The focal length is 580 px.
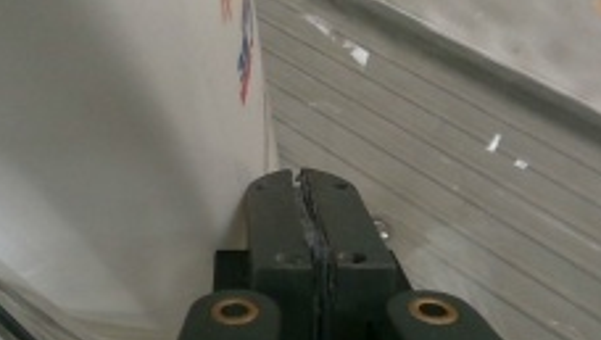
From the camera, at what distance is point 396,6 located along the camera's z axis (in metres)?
0.21

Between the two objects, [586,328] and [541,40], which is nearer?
[586,328]

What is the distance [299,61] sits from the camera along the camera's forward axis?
0.20 metres

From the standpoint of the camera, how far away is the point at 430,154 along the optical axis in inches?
7.14

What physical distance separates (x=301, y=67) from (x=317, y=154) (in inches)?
1.35

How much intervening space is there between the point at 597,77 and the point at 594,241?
0.05 metres

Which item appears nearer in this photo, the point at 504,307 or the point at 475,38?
the point at 504,307

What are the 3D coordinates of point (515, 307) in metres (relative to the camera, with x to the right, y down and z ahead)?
(0.057, 0.037, 0.159)

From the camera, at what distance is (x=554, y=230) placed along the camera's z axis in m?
0.17

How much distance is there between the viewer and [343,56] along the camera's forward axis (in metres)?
0.20

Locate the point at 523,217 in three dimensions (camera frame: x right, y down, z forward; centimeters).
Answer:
(6.4, 1.4, 17.1)

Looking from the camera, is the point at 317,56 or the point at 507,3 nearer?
the point at 507,3

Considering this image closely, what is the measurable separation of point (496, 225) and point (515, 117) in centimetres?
3.8

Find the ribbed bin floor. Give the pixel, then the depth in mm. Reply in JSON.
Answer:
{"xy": [510, 214], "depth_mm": 172}

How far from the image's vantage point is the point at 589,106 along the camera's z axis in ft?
0.61

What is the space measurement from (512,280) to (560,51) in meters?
0.07

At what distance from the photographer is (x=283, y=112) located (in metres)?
0.19

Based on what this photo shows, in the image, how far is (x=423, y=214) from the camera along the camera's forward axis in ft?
0.56
